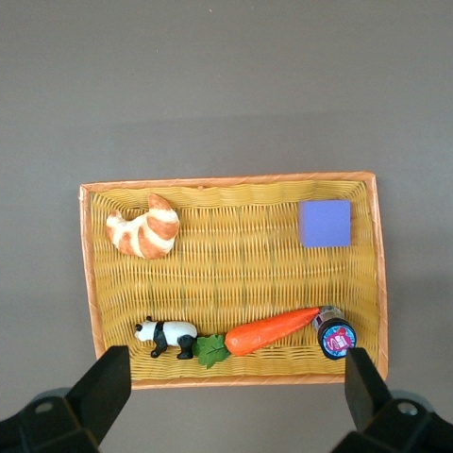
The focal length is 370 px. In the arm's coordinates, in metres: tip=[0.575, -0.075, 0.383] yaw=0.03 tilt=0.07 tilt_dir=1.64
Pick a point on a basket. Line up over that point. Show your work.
Basket: at (237, 268)
Going straight down, the gripper lands at: (255, 267)
Error right in the picture ≈ -0.027 m
Error up in the picture ≈ -0.001 m
Picture right, in the arm's axes = (cos(yaw), sin(yaw)) = (cos(0.03), sin(0.03)) = (1.000, 0.030)
Picture up, in the arm's axes = (-sin(yaw), cos(yaw)) = (-0.030, 1.000)
Move = error right × picture right + error up × picture up = -0.027 × (1.000, 0.030) + (-0.001) × (-0.030, 1.000) = (-0.027, -0.002) m
Target = tip + move = (0.575, -0.075) + (-0.027, -0.002) = (0.548, -0.077) m
Distance to move = √((-0.027)² + (-0.002)²) = 0.027 m
Lined up before the move (within 0.02 m)? 0.027 ≥ 0.02, so no
